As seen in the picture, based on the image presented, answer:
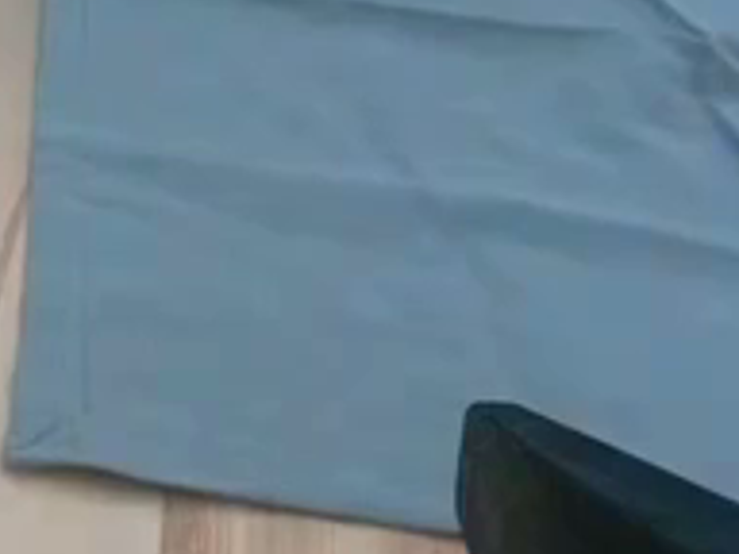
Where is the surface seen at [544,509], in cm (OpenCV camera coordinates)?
(1.2, 1.7, 9.8)

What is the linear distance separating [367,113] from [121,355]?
0.147 metres

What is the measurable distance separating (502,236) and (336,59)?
0.309ft

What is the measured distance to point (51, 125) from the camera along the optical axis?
0.349 m

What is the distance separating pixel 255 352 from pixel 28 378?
5.6cm

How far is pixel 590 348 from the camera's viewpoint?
1.111 feet

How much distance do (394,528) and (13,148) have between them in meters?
0.148

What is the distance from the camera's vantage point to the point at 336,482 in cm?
27.4

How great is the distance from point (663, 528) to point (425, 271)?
259mm

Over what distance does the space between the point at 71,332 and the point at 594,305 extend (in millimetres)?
143

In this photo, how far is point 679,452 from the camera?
0.318 metres

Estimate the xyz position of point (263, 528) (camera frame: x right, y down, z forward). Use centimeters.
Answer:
(-2.2, 5.1, 25.8)

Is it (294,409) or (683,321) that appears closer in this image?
(294,409)

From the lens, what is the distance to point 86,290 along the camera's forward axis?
0.298 meters

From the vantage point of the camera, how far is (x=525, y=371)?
1.063 ft

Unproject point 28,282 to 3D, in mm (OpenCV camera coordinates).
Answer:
(-81, 2, 293)

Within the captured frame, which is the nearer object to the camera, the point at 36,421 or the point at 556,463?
the point at 556,463

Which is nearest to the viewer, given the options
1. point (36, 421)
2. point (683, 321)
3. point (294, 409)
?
point (36, 421)

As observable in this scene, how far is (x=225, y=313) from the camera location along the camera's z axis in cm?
30.6

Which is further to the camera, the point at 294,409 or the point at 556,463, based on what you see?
the point at 294,409

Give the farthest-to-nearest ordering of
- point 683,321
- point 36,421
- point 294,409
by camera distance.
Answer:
point 683,321 > point 294,409 > point 36,421

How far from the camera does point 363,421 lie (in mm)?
292

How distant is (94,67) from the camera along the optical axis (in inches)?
14.96
